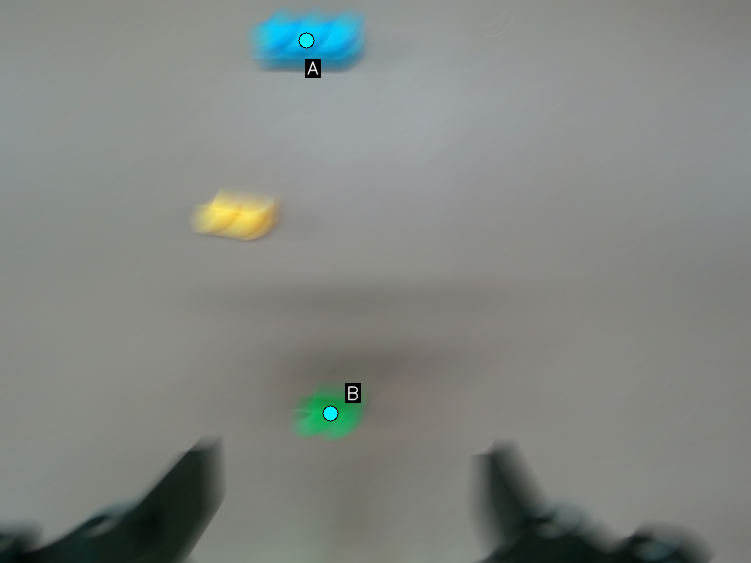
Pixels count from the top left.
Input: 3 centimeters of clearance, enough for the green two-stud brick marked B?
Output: nope
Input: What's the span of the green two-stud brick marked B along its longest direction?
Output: 6.4 centimeters
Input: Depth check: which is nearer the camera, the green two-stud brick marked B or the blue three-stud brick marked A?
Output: the blue three-stud brick
